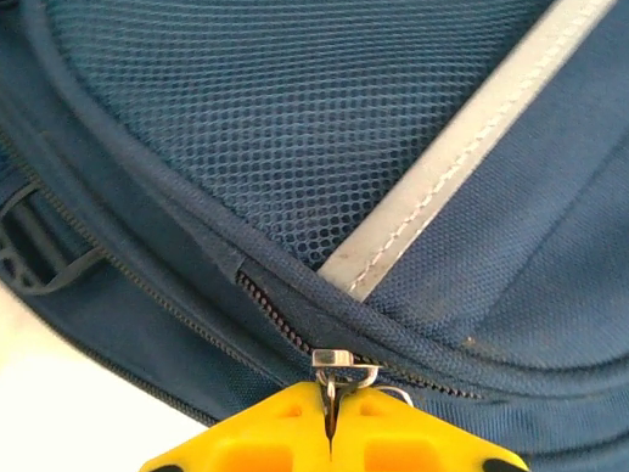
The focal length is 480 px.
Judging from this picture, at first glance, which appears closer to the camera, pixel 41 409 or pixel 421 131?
pixel 421 131

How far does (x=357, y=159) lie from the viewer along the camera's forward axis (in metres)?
0.09

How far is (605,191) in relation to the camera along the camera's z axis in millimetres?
102

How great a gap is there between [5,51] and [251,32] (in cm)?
5.5

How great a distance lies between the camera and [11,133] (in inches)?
4.34

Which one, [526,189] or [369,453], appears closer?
[369,453]

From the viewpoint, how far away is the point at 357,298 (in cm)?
8.4

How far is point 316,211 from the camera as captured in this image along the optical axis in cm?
8.9

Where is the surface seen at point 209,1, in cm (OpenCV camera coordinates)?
(-2.3, -5.1, 10.3)

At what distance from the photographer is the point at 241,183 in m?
0.09

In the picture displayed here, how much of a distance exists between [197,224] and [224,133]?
19 millimetres

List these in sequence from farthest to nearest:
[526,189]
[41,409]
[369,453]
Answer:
[41,409] → [526,189] → [369,453]

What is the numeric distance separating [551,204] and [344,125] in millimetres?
45

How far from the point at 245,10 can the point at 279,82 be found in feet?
0.06

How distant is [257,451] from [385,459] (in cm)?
1.9

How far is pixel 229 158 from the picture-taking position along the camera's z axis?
0.09 meters

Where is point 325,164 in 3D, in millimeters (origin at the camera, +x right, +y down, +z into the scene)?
(2, -14, 92)

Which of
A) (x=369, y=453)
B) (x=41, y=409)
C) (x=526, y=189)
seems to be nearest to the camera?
(x=369, y=453)

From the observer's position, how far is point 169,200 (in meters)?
0.09

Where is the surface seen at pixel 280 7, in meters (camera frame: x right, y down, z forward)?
(-0.008, -0.050, 0.105)

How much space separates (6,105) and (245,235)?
67 mm

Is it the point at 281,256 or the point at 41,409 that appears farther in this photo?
the point at 41,409

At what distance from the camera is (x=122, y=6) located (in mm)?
99
